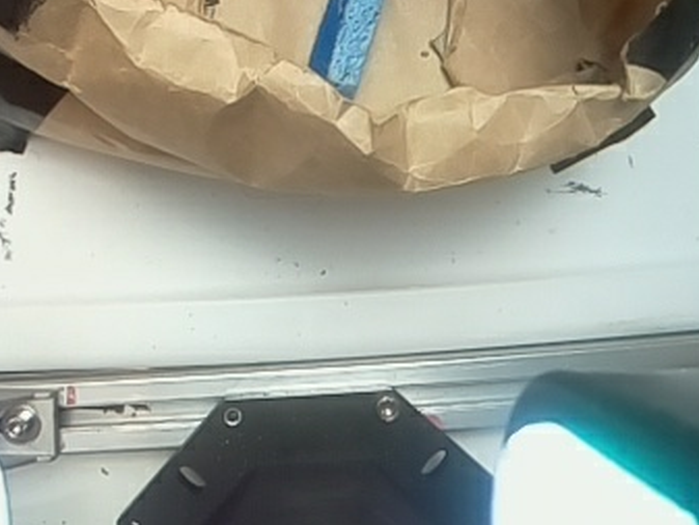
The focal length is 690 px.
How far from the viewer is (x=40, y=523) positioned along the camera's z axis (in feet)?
0.90

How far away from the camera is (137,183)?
27.0 centimetres

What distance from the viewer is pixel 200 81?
0.17m

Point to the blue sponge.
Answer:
(355, 5)

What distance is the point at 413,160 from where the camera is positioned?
7.39 inches
